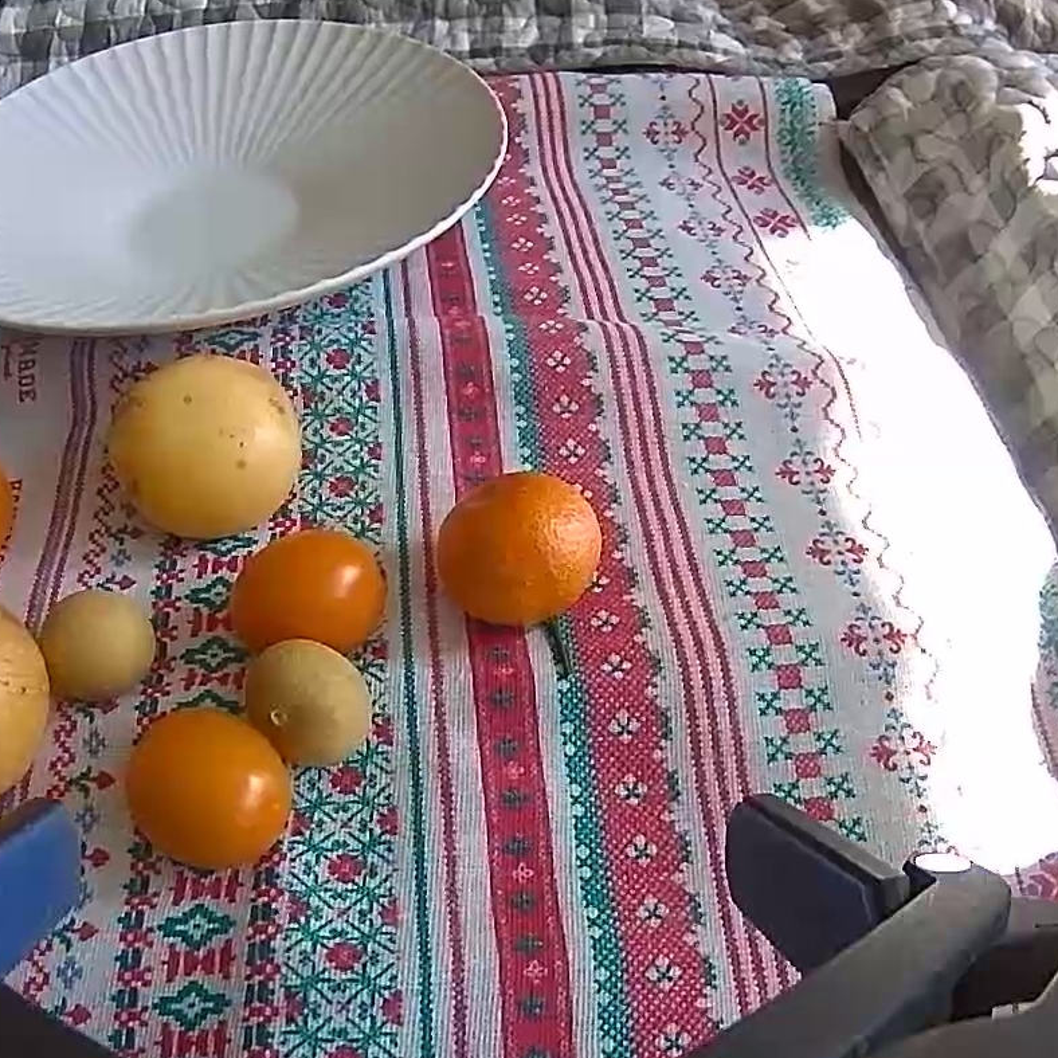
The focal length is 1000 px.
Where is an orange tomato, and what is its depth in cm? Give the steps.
Position in the image: (316, 584)
Edges: (233, 589), (384, 591)
Apparent size = sqrt((384 - 233)**2 + (591 - 589)**2) = 151 px
True size ~ 3.5 cm
Distance = focal length * true size / apparent size = 1000 * 3.5 / 151 = 23.2 cm
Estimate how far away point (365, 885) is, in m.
0.202
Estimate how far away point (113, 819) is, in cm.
21.6
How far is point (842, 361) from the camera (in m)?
0.283
